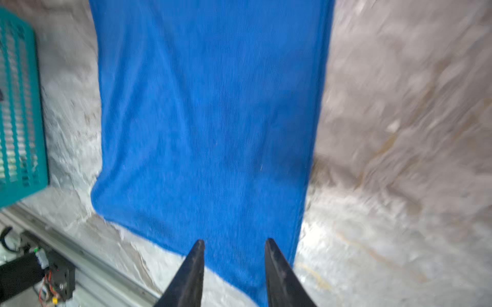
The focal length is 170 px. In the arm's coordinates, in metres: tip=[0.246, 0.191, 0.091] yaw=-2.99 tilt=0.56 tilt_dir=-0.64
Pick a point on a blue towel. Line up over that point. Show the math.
Blue towel: pixel (212, 69)
Where the gripper would land: (265, 200)
Error right in the picture ≈ -0.054 m
Error up in the picture ≈ 0.119 m
Picture right, in the arm's axes = (cos(yaw), sin(yaw)) = (cos(-2.99), sin(-2.99)) = (-0.989, -0.151)
Picture up, in the arm's axes = (-sin(yaw), cos(yaw)) = (0.151, -0.989)
Move = error right · picture right + error up · picture up = -0.054 · (-0.989, -0.151) + 0.119 · (0.151, -0.989) = (0.071, -0.110) m
Target = tip + move = (0.246, 0.191) + (0.071, -0.110) = (0.317, 0.081) m
Length of the move = √(0.071² + (-0.110)²) = 0.131 m
Already lined up (within 0.02 m)? 0.131 ≥ 0.02, so no
